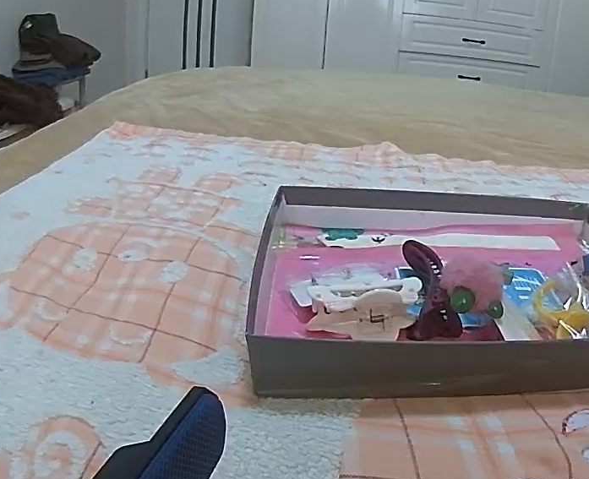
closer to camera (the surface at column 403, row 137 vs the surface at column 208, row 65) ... the surface at column 403, row 137
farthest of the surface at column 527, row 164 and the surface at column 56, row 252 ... the surface at column 527, row 164
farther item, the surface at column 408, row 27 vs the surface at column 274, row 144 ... the surface at column 408, row 27
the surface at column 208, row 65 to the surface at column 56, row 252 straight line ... 122 inches
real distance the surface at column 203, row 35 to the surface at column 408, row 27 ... 54 inches
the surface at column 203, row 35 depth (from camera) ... 126 inches
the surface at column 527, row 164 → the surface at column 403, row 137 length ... 8 inches
